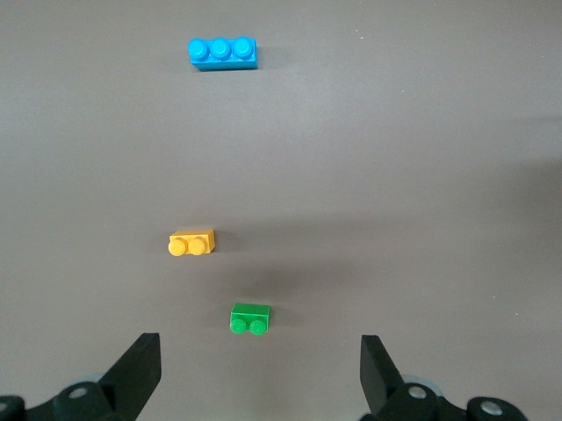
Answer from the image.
1. Identify whichever of the blue three-stud brick at pixel (224, 53) and the green two-stud brick at pixel (250, 318) lies farther from the camera.
The green two-stud brick
2. How far would I have to move to get from the green two-stud brick at pixel (250, 318) to the yellow block at pixel (191, 243) in a straight line? Roughly is fine. Say it as you would aloud.
Six inches
3. Does a 3.3 inches opening suffice to grasp the green two-stud brick at pixel (250, 318) across its width?
Yes
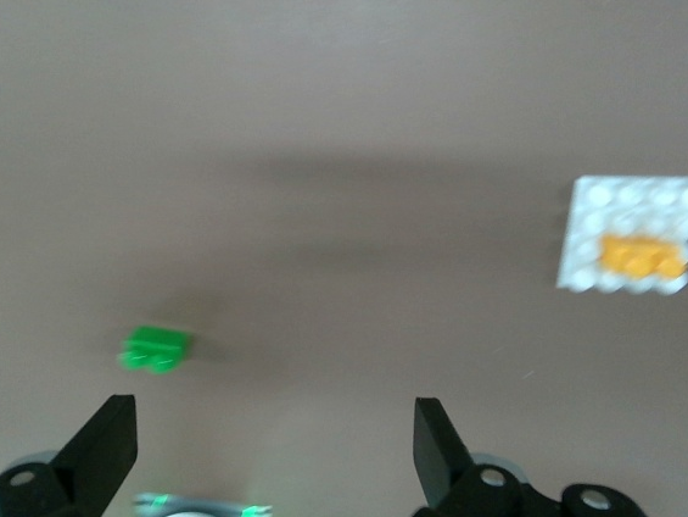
4. Identify whichever of the green two-stud brick at pixel (156, 350) and the block at pixel (641, 256) lies farther from the camera.
The green two-stud brick
5. How far would I have to move to get from the block at pixel (641, 256) to the green two-stud brick at pixel (156, 350) in a straight line? Roughly is fine. Say it as you would aloud.
Twenty-one inches
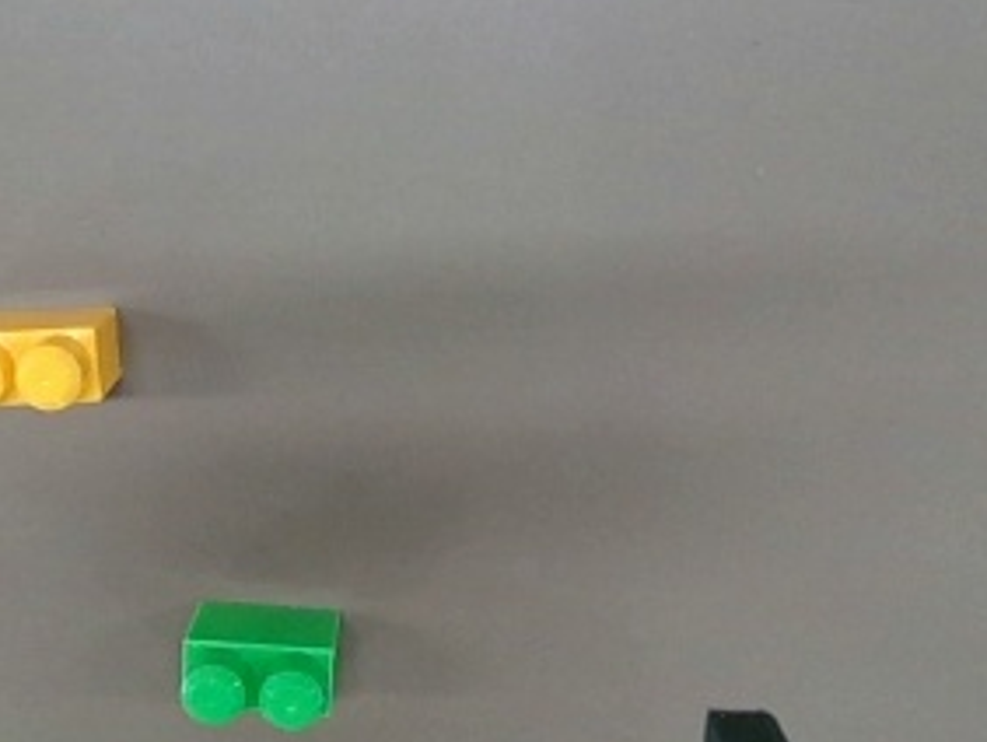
6. How far would I have to move to get from the yellow brick at pixel (33, 365) to the green brick at pixel (260, 666) in a straight line? Roughly is fine. Say it as you would aloud.
Six inches
